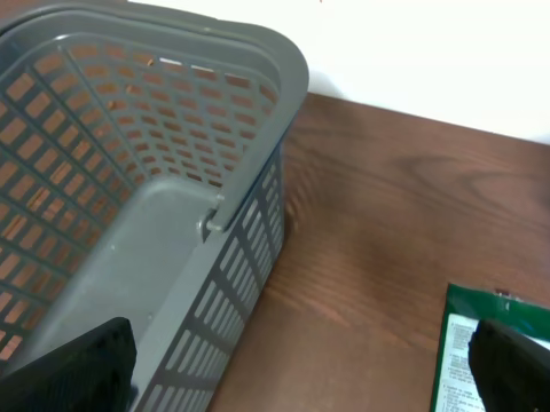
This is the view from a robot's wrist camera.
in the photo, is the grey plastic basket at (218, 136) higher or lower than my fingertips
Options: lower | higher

higher

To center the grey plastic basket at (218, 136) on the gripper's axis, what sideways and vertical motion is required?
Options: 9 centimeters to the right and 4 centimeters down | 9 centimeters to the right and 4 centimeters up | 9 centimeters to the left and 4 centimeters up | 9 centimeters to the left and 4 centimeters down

9 centimeters to the left and 4 centimeters down

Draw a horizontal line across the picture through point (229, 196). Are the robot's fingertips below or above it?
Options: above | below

below

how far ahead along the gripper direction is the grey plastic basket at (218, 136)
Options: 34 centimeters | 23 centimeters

34 centimeters

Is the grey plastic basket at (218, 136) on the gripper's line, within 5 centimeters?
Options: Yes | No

No

